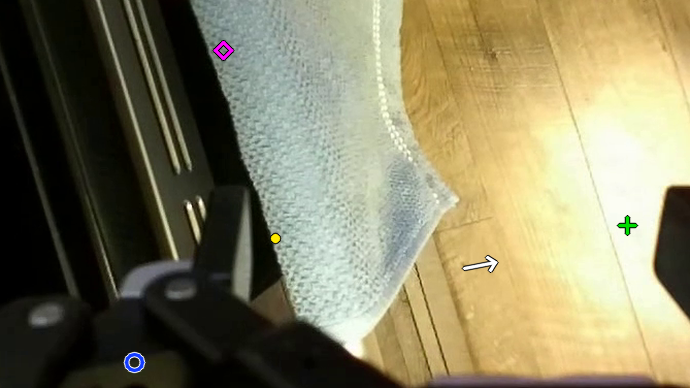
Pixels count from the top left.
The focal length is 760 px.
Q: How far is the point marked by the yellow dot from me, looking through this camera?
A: 0.337 meters
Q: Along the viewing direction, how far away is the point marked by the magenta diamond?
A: 0.330 meters
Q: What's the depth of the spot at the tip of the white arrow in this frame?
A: 1.141 meters
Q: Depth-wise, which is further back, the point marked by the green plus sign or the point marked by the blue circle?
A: The point marked by the green plus sign
